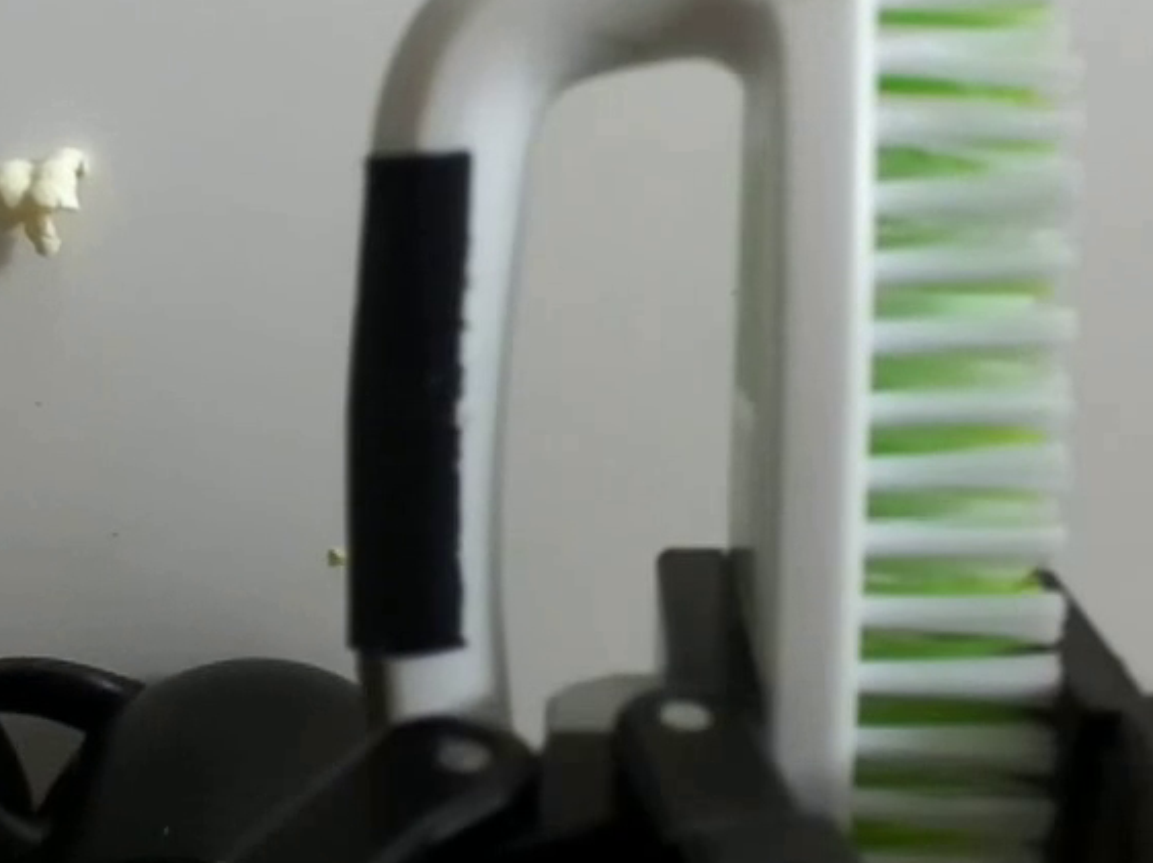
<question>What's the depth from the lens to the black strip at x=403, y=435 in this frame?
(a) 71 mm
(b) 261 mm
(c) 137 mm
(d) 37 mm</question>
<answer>(c)</answer>
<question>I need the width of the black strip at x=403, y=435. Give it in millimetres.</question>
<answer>10 mm</answer>
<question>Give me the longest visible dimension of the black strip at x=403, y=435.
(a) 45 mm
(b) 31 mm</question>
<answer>(a)</answer>
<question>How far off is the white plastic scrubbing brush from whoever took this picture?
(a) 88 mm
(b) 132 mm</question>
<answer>(b)</answer>
